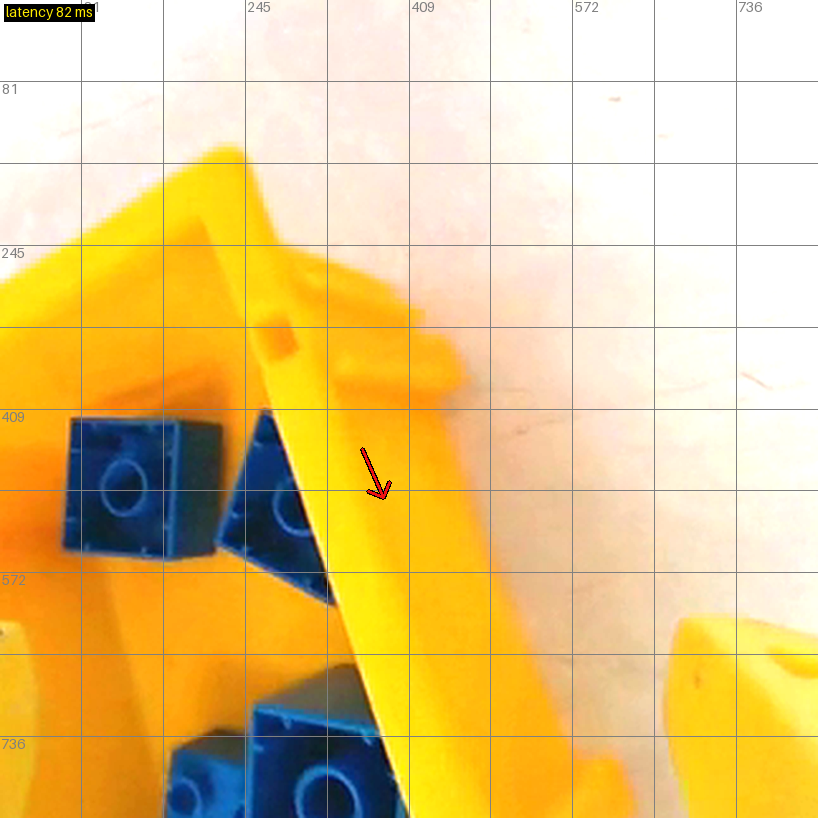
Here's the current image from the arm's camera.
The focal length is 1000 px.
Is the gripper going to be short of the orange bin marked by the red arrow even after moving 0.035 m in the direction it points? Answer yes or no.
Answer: Yes
